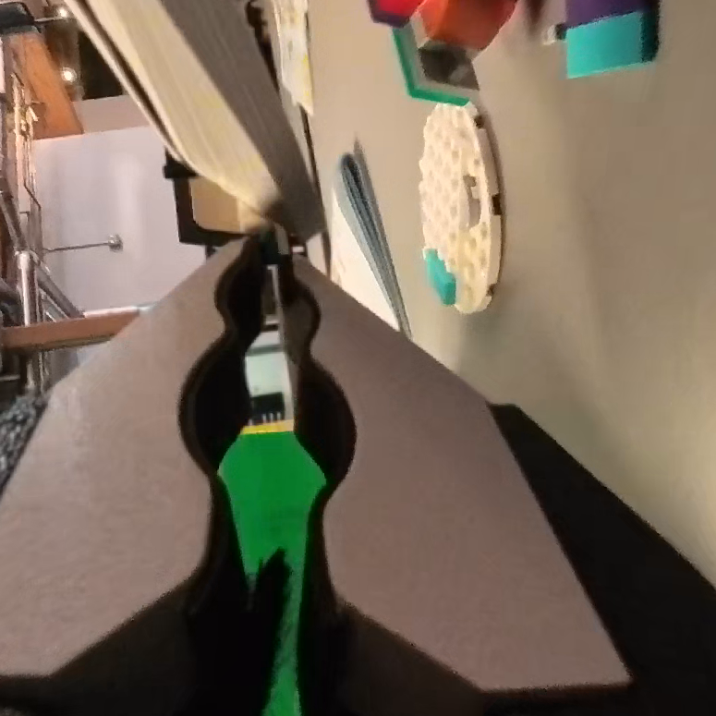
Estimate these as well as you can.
Camera-to-point at (105, 473) range (centimeters)? 8.2 cm
From this vantage point, how far off is the point at (493, 685) (centimeters)? 6.7 cm
the depth at the point at (585, 491) (centimeters)? 8.8 cm
Does the point at (615, 80) or the point at (580, 542) sit farther from the camera? The point at (615, 80)
What distance is the point at (685, 485) from the camera at (centimeters)? 13.4 cm
